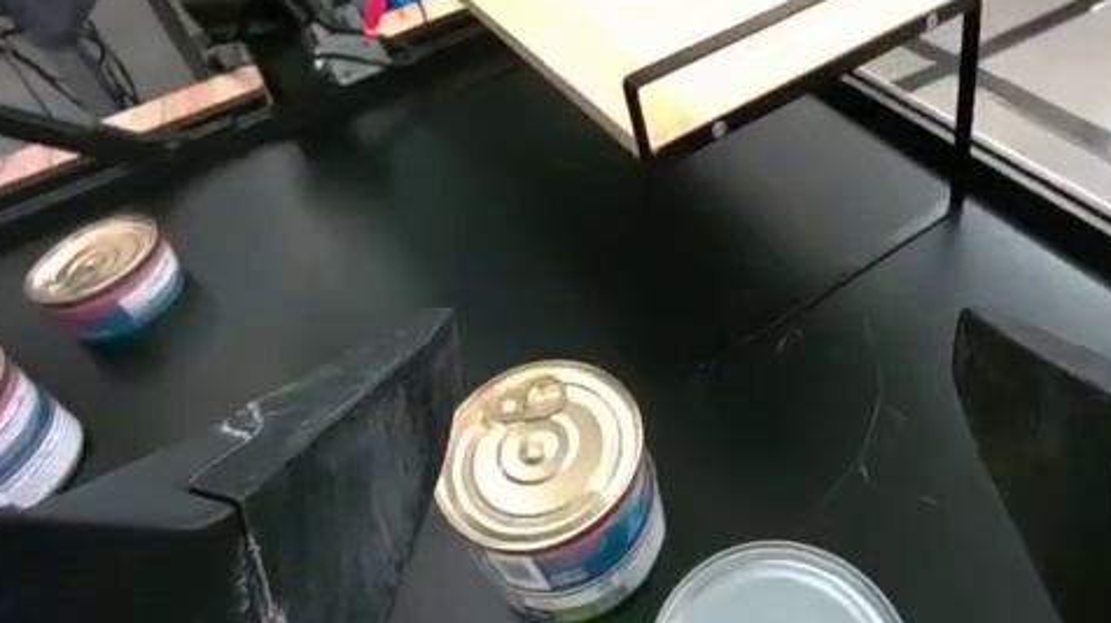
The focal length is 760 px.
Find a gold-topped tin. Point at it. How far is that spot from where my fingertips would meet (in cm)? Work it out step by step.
Where the fingertips would meet: at (728, 349), depth: about 10.9 cm
Gold-topped tin: at (544, 458), depth: about 29.9 cm
Ahead = object depth - fingertip depth = 29.9 - 10.9 = 19.0 cm
Right of the fingertips: about -5.4 cm
Down from the fingertips: about 7.5 cm
Straight-line distance = sqrt(ahead^2 + right^2 + down^2) = sqrt(19.0^2 + (-5.4)^2 + 7.5^2) = 21.1 cm
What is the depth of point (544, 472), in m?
0.294
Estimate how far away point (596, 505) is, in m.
0.281
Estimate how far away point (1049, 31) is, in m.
2.092
